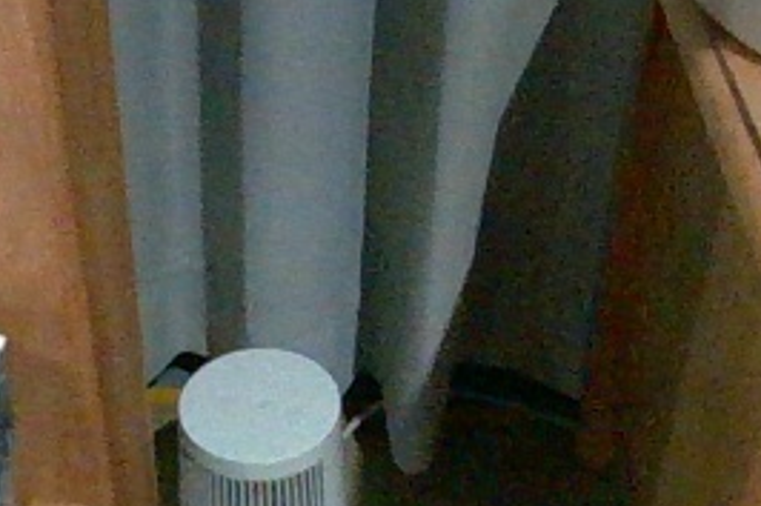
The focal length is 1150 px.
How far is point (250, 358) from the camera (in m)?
0.834
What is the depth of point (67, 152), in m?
0.340
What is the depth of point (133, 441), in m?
0.447
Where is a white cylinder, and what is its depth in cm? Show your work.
Location: (267, 501)
Opposite edges: (180, 503), (346, 497)
Size in the image = sqrt((346 - 180)**2 + (503 - 497)**2) = 166 px
Actual size ~ 11.6 cm
Distance from the camera = focal length * actual size / size in the image = 1150 * 11.6 / 166 = 80.4 cm
